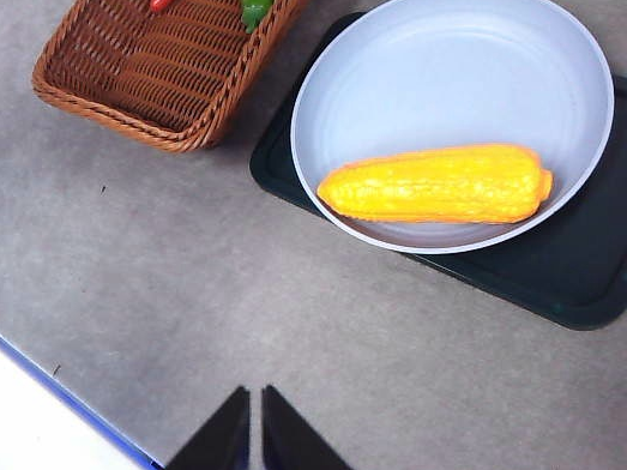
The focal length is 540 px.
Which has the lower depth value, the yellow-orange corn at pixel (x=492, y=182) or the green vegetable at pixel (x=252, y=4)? The nearer one is the yellow-orange corn.
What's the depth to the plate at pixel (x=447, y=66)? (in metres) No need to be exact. Somewhere near 0.39 m.
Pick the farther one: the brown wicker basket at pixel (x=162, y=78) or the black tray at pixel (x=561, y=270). The farther one is the brown wicker basket.
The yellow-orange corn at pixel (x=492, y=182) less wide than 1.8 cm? no
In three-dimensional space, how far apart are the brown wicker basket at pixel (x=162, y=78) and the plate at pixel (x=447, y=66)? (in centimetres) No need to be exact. That's roughly 23 cm.
